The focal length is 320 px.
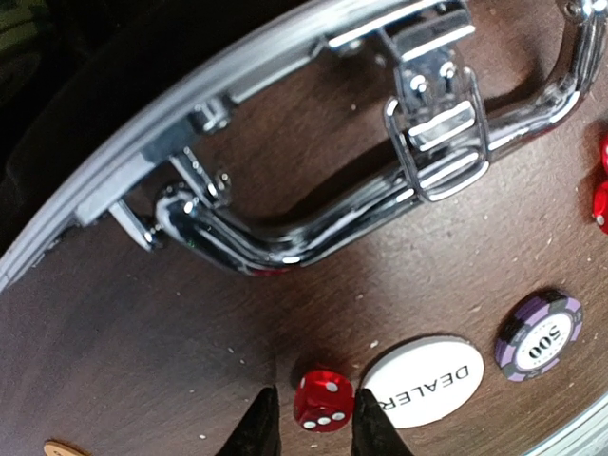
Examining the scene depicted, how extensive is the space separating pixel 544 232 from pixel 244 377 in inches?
4.34

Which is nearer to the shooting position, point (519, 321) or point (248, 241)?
point (248, 241)

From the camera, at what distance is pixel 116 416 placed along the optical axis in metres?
0.111

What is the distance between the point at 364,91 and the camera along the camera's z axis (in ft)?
0.222

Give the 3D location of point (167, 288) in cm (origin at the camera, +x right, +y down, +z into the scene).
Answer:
(-4.2, 1.5, 8.5)

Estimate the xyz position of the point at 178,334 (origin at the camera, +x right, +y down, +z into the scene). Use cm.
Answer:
(-4.2, 3.1, 9.2)

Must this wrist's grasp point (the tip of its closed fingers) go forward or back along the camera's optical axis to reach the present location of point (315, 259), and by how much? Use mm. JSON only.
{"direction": "back", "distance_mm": 23}

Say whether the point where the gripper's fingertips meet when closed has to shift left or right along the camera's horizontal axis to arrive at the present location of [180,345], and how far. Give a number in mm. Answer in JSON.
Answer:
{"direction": "left", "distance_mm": 44}

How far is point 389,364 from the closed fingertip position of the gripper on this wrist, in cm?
2.7

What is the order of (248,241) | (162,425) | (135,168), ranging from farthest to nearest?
(162,425), (248,241), (135,168)

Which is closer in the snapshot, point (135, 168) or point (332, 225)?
point (135, 168)

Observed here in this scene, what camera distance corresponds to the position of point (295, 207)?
77 mm

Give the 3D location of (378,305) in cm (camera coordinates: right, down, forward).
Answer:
(1.9, 2.0, 9.0)

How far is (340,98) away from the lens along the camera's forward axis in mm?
68

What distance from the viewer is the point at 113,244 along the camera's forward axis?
79mm

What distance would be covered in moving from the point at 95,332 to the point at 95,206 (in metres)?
0.075

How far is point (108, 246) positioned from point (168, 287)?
0.071 ft

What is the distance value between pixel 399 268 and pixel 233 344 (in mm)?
55

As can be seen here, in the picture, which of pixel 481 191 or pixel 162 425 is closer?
pixel 481 191

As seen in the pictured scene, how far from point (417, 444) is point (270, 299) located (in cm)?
10.7

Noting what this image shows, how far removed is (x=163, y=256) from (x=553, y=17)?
13.1cm

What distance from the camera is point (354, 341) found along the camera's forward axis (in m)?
0.095

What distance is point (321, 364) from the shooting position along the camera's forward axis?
9.8 cm

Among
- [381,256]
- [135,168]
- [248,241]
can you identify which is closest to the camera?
[135,168]

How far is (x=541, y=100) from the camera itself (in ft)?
0.205

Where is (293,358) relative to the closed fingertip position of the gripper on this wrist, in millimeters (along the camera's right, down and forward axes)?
(-7, -14, 4)

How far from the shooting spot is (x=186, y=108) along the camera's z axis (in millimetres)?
39
